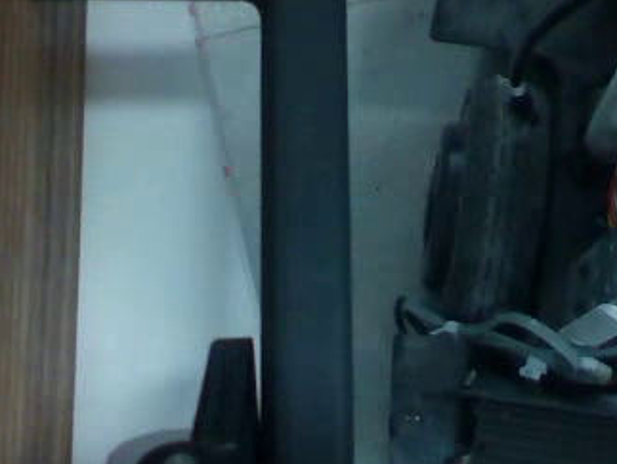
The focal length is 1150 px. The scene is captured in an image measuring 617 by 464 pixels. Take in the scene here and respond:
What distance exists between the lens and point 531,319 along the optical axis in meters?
0.618

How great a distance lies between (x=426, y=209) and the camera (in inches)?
28.65

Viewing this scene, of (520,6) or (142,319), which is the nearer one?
(142,319)

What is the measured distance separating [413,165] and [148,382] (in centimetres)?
54.3

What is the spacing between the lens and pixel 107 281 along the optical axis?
257 millimetres

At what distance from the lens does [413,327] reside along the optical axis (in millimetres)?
683

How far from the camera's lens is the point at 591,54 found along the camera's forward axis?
65.7 centimetres

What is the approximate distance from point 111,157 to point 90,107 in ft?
0.042

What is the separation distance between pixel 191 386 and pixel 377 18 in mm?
586

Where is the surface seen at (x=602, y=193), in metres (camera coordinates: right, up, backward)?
(0.164, 0.021, -0.644)

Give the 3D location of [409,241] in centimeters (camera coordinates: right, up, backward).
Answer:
(6.7, -0.6, -76.5)

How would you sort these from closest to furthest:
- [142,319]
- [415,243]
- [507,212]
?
[142,319] → [507,212] → [415,243]

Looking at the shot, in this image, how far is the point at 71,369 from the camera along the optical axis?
0.240 m

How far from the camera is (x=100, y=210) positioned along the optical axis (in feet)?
0.854

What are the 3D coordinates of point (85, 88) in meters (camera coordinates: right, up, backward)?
(-0.051, 0.033, -0.264)

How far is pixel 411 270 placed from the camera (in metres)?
0.760

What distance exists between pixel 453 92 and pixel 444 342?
8.33 inches

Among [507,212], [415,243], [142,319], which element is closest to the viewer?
[142,319]

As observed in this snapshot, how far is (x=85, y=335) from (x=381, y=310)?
20.00 inches

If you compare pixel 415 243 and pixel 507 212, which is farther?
pixel 415 243

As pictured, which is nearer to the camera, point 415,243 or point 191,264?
point 191,264

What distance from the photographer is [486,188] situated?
0.638 meters
